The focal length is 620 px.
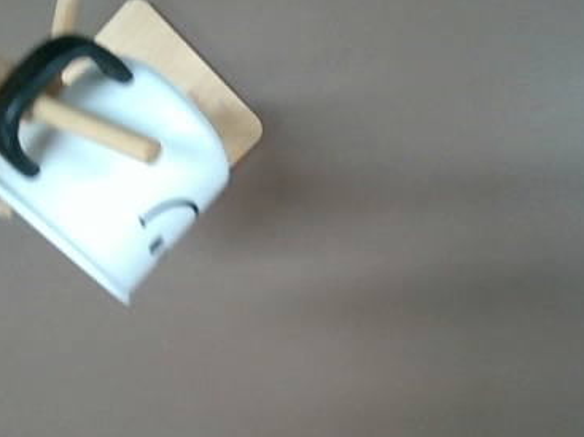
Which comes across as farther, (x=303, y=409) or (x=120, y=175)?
(x=303, y=409)

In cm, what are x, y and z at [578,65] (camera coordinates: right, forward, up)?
(24.3, 55.3, 12.8)

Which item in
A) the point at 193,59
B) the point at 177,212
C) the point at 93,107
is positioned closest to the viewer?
the point at 93,107

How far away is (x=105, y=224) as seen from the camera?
0.890 ft

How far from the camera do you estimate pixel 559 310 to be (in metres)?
0.57

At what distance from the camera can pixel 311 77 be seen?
0.55 meters

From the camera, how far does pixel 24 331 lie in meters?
0.57

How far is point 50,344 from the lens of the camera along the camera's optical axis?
1.869ft

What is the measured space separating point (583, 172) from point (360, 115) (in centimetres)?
20.1

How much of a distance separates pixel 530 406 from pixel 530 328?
0.07 metres

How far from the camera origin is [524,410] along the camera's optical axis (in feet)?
1.88

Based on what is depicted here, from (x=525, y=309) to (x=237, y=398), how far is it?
0.28 metres

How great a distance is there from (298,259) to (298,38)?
0.19 meters

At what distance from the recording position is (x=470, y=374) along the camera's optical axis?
1.876ft

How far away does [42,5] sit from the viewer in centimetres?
54.9

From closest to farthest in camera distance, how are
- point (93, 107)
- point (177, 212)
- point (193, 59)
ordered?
point (93, 107) < point (177, 212) < point (193, 59)

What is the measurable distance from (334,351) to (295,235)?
4.53 inches

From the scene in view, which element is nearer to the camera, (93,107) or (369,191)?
(93,107)

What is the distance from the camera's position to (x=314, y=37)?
551 mm

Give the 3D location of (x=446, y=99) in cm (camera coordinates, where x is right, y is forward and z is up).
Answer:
(13.3, 55.5, 10.2)

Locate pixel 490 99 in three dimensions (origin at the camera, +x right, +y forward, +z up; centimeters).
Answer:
(17.1, 55.5, 10.1)

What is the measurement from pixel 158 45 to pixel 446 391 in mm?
407

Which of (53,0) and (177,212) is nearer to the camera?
(177,212)
